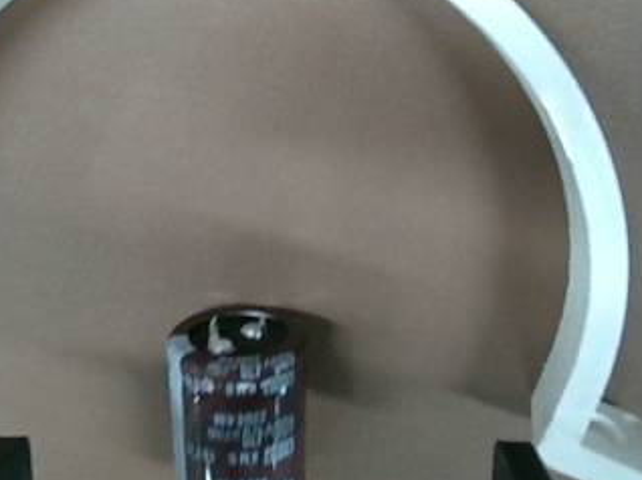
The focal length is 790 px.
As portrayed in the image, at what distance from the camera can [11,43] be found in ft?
0.544

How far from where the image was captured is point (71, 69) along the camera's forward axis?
0.167 metres

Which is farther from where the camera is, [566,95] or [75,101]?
[75,101]

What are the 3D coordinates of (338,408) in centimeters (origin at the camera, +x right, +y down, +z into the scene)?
(0.4, 4.0, 19.2)

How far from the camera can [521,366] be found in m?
0.184

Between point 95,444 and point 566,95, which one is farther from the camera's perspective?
point 95,444

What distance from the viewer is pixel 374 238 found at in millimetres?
176

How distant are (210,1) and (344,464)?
11.5cm

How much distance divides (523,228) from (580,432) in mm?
44

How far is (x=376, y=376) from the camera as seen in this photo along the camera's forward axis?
0.617 feet

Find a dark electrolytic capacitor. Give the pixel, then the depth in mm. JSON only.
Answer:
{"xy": [241, 432], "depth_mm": 163}

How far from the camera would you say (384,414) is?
19.1cm

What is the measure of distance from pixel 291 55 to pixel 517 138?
0.051 m

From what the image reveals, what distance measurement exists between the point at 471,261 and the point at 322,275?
3.4cm

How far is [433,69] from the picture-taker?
0.161m

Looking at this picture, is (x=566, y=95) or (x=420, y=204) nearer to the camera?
(x=566, y=95)

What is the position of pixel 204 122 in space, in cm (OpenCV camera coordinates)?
(-2.5, -2.6, 16.9)

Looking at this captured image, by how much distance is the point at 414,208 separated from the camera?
0.172 metres
